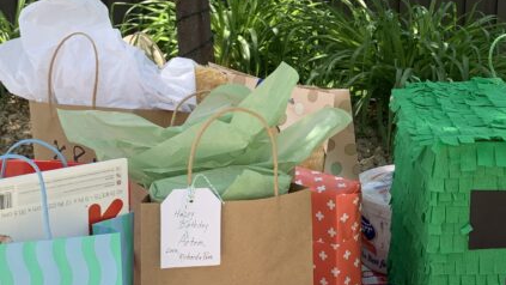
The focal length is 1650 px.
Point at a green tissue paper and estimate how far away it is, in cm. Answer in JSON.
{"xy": [217, 147], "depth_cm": 194.8}
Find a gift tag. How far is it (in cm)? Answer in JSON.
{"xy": [190, 229], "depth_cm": 186.3}
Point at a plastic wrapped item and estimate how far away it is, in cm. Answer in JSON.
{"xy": [377, 217], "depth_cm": 245.1}
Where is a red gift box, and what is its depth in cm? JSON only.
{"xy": [335, 259], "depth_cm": 208.7}
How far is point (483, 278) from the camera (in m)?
2.021
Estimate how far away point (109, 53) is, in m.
2.438
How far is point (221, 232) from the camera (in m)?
1.882
